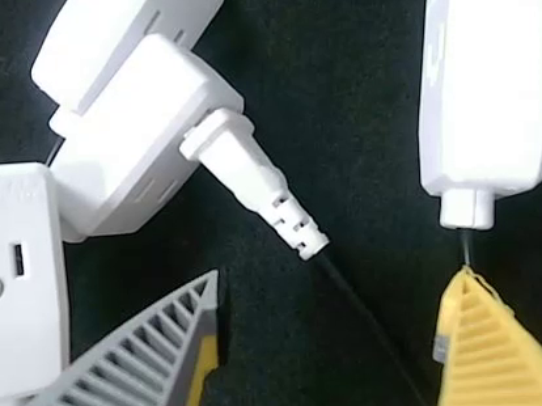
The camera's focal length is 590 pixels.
Range to the white block at [492, 67]? I need it in mm. Format: JSON
Answer: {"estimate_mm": 108}
I'd like the distance from the camera to the point at [56, 191]. I need it in mm. Format: JSON
Answer: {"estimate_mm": 127}
Can you tell how far the point at [97, 280] is from the camera? I need it in mm. Format: JSON
Answer: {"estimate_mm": 161}
Does the point at [376, 248] or the point at [533, 66] sit farther from the camera? Format: JSON
Answer: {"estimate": "point at [376, 248]"}
Please verify whether the lens is less than 200 millimetres from the point at [364, 189]. Format: JSON
Answer: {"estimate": true}
200 millimetres — is the point at [526, 246] closer than that to the camera? Format: JSON
Answer: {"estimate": true}
the depth at the point at [393, 108]? I need it in mm. Format: JSON
Answer: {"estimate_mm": 144}
